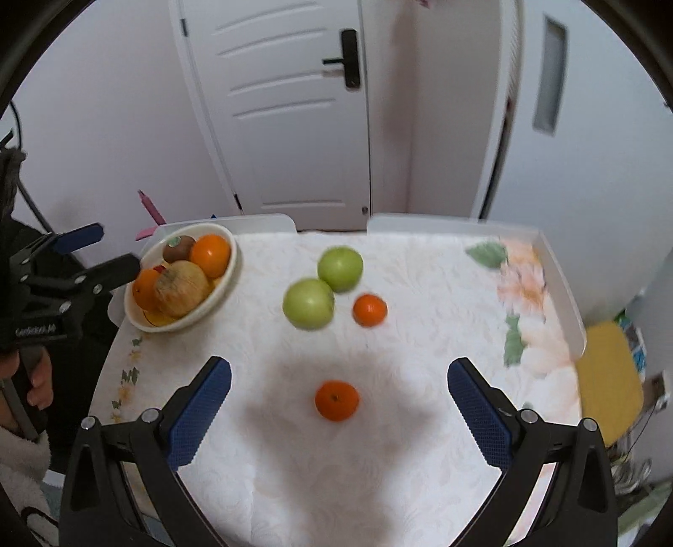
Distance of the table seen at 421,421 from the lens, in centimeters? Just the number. 20.5
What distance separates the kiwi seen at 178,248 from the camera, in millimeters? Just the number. 329
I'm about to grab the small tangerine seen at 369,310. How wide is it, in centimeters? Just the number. 3.6
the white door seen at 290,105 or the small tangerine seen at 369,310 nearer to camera small tangerine
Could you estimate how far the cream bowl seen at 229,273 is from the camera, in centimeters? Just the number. 29.6
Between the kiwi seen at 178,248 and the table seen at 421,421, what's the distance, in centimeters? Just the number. 38.3
